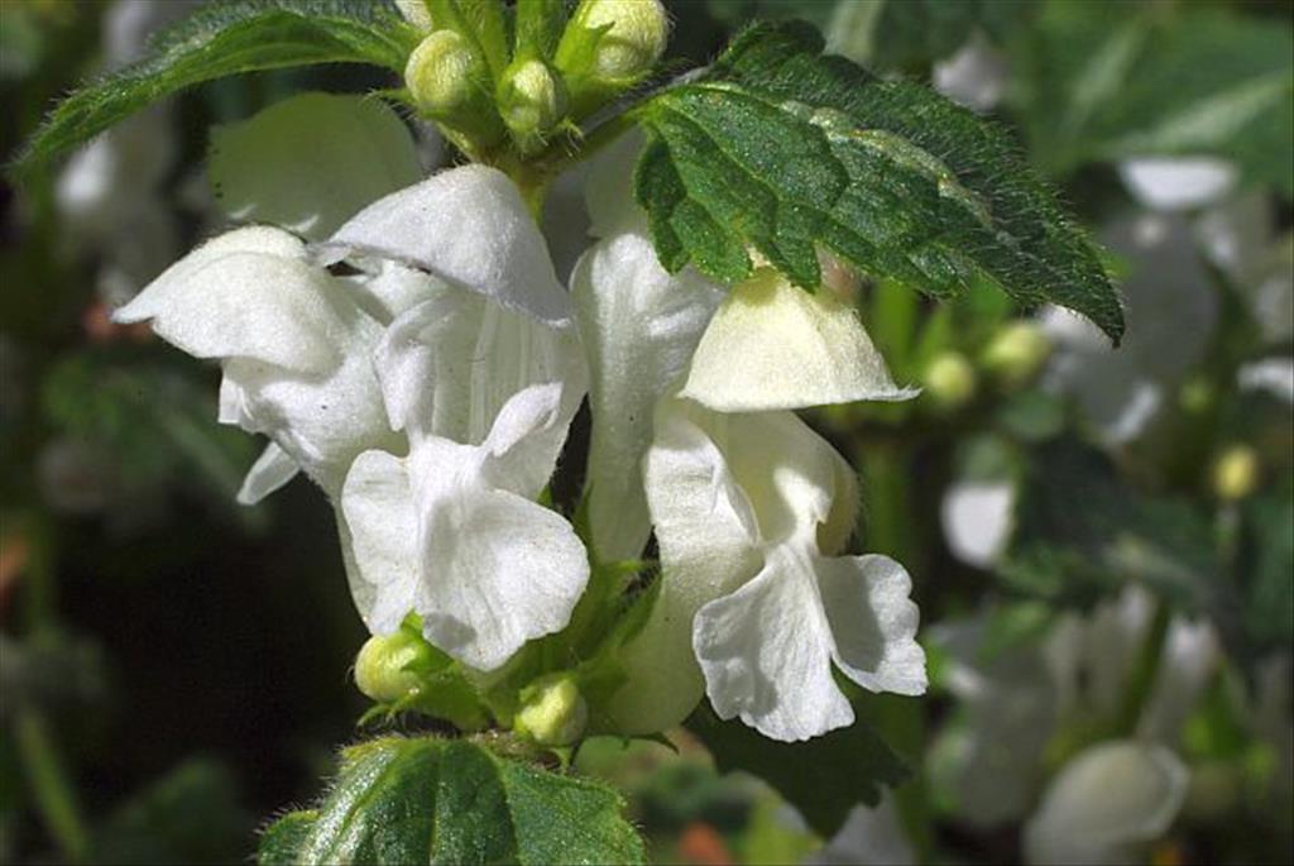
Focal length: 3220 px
> how far the point at [637, 467] from the green leaf seen at [853, 181]
About 1.7cm
> Which is farther out, the point at [1089, 570] or the flower upper lip hood seen at [461, 239]?
The point at [1089, 570]
> Between the white flower tube seen at [464, 422] and the flower cluster seen at [497, 392], how far is it?
About 0.2cm
> Length of the straight line joining the flower upper lip hood seen at [461, 239] and the point at [646, 445]?
About 1.6cm
> What's the length of the vector from the point at [752, 339] to the point at [1089, 570]?
About 7.8cm
